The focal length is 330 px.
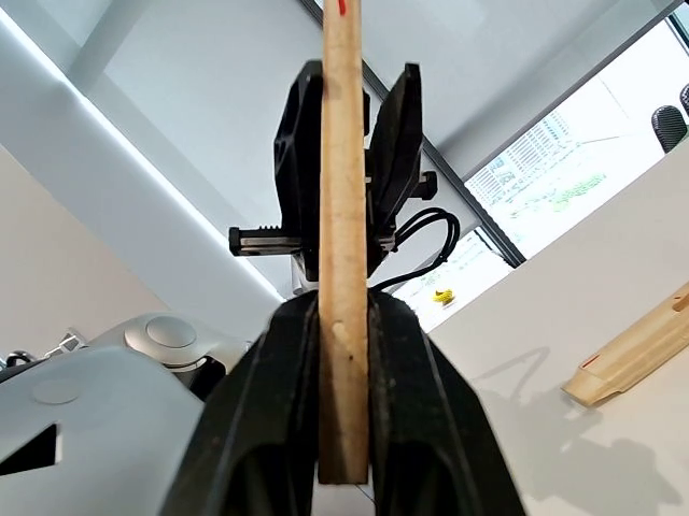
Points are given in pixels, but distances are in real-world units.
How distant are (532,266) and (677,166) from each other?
0.760 feet

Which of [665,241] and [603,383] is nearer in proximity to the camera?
[603,383]

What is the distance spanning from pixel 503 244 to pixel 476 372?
4.080 ft

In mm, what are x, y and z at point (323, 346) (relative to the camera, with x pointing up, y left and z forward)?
(-16, 5, 76)

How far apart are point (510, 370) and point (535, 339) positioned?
0.169 feet

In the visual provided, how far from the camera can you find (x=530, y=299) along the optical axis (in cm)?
47.5

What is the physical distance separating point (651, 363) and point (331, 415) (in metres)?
0.328

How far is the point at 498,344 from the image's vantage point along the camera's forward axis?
0.448 m

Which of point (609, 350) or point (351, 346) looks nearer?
point (351, 346)

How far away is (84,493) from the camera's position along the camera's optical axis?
0.150 meters

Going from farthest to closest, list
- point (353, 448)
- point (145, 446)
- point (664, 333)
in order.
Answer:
1. point (664, 333)
2. point (145, 446)
3. point (353, 448)

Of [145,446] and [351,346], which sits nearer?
[351,346]

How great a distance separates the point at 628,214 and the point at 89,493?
0.635 m

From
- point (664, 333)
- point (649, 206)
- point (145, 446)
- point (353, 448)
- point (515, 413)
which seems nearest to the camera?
point (353, 448)

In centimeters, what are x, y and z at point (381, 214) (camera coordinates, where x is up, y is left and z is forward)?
(2.8, -1.6, 14.1)

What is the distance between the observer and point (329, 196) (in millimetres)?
89

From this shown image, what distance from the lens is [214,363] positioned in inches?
11.82

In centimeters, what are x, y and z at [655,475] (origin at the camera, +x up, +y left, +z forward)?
(-13.4, -21.1, 21.7)

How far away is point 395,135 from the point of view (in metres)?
0.110

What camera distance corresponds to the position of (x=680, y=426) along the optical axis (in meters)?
0.227

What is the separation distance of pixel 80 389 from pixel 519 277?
0.570 metres

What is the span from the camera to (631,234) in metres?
0.424

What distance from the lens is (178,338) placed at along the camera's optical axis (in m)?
0.293
